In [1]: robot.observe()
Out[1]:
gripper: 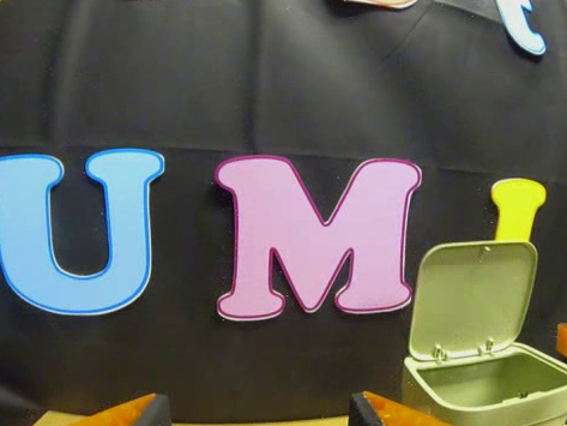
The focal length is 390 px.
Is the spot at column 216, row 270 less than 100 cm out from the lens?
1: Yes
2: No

1

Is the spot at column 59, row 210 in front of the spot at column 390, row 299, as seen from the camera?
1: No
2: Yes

2

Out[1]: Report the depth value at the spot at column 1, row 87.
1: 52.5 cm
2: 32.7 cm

1

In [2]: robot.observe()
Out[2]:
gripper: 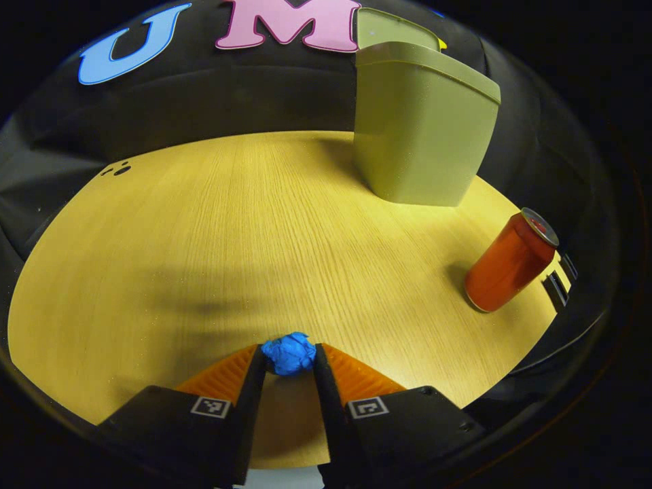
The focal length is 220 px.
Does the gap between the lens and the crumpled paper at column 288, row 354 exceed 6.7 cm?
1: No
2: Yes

2

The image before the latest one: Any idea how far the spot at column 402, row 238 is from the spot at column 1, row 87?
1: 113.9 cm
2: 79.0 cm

2

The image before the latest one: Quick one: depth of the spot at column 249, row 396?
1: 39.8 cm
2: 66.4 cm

2

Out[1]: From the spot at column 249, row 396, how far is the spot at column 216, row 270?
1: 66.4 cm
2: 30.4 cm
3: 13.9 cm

2

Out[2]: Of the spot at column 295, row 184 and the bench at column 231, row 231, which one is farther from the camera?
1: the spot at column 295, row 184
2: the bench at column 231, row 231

1

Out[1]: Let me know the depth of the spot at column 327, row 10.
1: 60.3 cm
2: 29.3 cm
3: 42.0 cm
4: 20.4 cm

1

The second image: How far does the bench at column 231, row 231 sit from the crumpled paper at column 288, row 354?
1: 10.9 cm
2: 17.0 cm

2

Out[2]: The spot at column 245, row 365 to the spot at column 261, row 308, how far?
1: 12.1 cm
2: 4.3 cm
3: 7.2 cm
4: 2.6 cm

3

